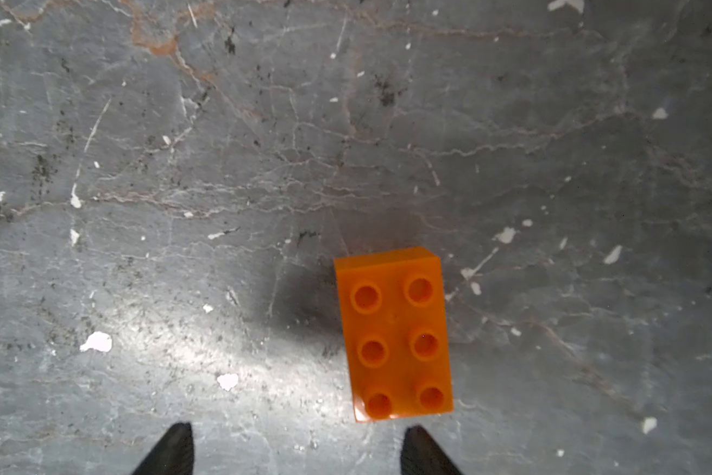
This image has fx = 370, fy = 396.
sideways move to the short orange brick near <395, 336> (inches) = right by 1.1
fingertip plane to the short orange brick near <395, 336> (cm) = 2.6
